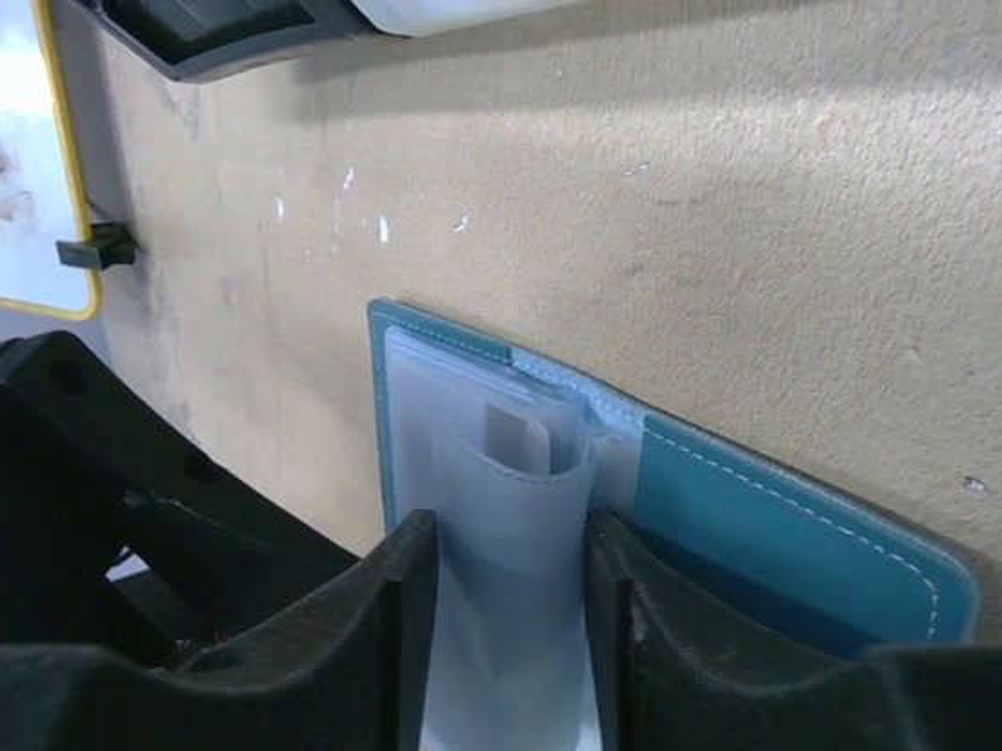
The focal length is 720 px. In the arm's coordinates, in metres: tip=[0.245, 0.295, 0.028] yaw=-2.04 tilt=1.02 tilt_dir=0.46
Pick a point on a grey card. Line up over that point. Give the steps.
Grey card: pixel (515, 437)
Spot straight below the gripper: (510, 522)
Offset right in the image ≈ -0.005 m
Offset up in the image ≈ 0.017 m
Image right, in the arm's axes = (cos(yaw), sin(yaw)) = (cos(-2.04), sin(-2.04)) = (-0.452, -0.892)
Image up, in the arm's axes = (-sin(yaw), cos(yaw)) = (0.892, -0.452)
Move = offset right × image right + offset up × image up = -0.005 × (-0.452, -0.892) + 0.017 × (0.892, -0.452) = (0.017, -0.003) m
Goal = tip + move = (0.245, 0.295) + (0.017, -0.003) = (0.262, 0.292) m
Distance to move = √(0.017² + (-0.003)²) = 0.017 m
Lined up to begin with (within 0.02 m)? 0.017 < 0.02, so yes
